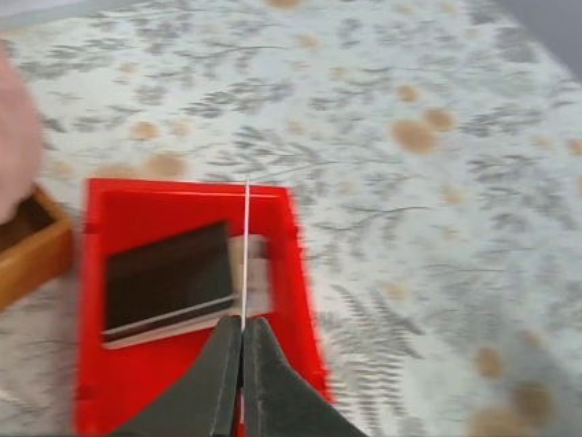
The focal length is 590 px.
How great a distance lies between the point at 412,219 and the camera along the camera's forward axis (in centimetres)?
47.6

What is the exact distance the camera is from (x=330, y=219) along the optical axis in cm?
45.4

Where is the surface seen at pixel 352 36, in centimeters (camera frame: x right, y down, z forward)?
(5.9, -17.8, 59.5)

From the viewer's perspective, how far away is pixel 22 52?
1.537 feet

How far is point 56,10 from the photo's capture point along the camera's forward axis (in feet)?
1.655

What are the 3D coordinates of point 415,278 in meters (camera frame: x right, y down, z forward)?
(0.092, 0.045, 0.443)

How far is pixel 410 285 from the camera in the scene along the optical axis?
438 mm

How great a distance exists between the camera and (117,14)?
52.3 cm

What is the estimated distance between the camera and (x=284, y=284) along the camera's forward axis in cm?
32.7

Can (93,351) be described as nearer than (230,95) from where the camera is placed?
Yes

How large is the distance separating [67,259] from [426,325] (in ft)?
0.817

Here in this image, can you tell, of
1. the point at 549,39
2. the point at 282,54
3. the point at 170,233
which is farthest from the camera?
the point at 549,39

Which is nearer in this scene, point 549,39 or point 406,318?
point 406,318

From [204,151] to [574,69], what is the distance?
1.566ft

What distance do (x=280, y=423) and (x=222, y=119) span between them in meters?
0.421

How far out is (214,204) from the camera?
345 mm

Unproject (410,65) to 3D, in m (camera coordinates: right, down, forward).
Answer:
(0.115, -0.149, 0.593)

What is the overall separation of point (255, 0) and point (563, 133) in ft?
1.074

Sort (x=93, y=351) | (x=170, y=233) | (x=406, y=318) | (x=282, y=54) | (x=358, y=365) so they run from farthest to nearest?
(x=282, y=54), (x=406, y=318), (x=358, y=365), (x=170, y=233), (x=93, y=351)

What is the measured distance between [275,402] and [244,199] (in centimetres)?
26.4

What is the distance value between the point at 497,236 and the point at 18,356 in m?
0.370

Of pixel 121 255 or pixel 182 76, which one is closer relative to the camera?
pixel 121 255

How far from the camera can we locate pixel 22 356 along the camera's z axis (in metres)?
0.331
